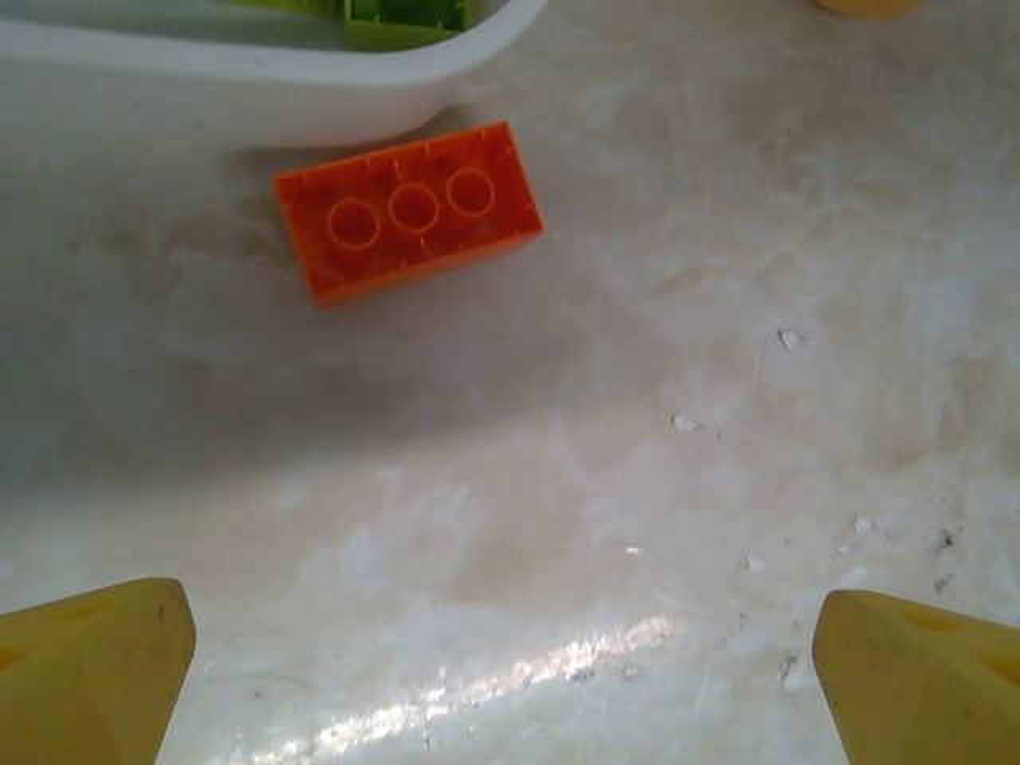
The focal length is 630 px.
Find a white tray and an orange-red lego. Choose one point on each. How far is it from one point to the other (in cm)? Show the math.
White tray: at (121, 64), depth ≈ 10.2 cm
Orange-red lego: at (384, 219), depth ≈ 16.2 cm
Gap in the image plane ≈ 3.4 cm
Depth gap = 16.2 - 10.2 = 6.0 cm
Straight-line distance = sqrt(gap in the image plane^2 + depth gap^2) = sqrt(3.4^2 + 6.0^2) = 6.9 cm
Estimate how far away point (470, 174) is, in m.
0.166
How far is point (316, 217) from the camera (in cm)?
15.5
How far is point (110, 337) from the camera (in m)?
0.160
